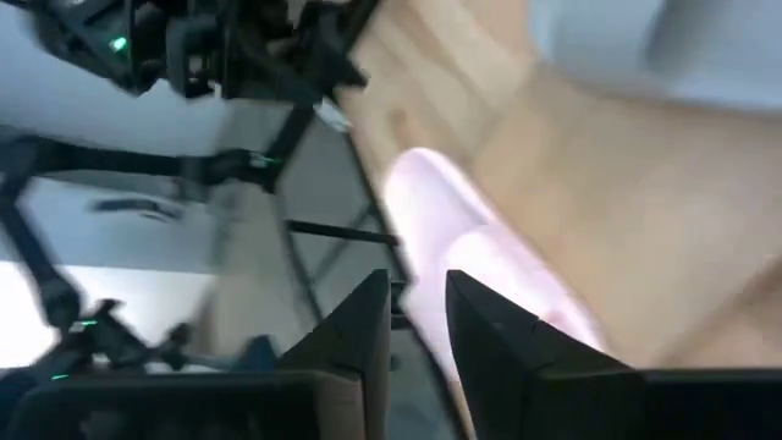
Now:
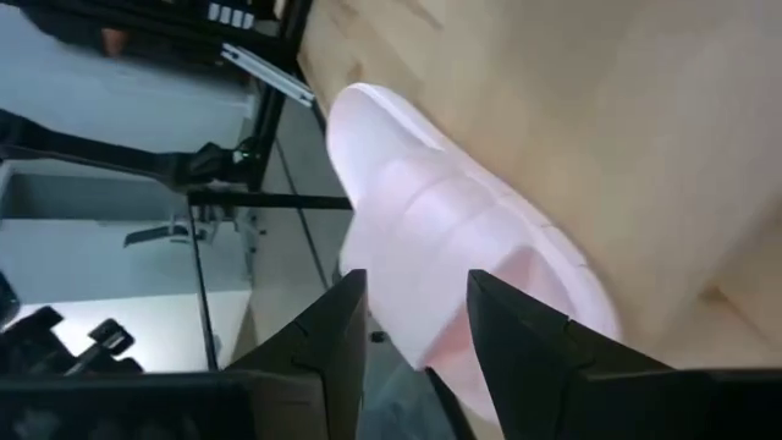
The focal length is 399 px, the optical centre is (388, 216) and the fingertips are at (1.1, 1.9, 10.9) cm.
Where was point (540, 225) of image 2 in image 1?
[566, 293]
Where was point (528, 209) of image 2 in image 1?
[558, 280]
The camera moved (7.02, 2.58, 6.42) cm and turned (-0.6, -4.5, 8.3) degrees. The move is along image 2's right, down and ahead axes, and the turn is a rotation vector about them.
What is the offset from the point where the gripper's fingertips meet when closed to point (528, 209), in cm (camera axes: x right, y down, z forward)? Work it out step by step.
In image 1: (558, 280)
Lens distortion: small
With the camera's turn undone = (558, 280) rotated by (0.6, 4.5, -8.3) degrees = (604, 250)
Shift in x = 604 − 528 = 76 px
Pixels from centre = 604 − 388 = 216 px
Depth = (focal length × move right − pixels from centre × move ahead) / shift = (399 × 7.02 − 216 × 6.42) / 76 = (2800.98 − 1386.72) / 76 = 1414.26 / 76 = 18.6 cm
Right of the camera = (x − centre x) × depth / focal length = (528 − 388) × 18.6 / 399 = 6.5 cm
Down from the camera = (y − centre y) × depth / focal length = (209 − 216) × 18.6 / 399 = -0.3 cm
From the fingertips = (right, down, depth) − fingertips = (6.5, -0.3, 18.6) − (1.1, 1.9, 10.9) = (5.4, -2.2, 7.7) cm
Is that point where the fingertips would close? no
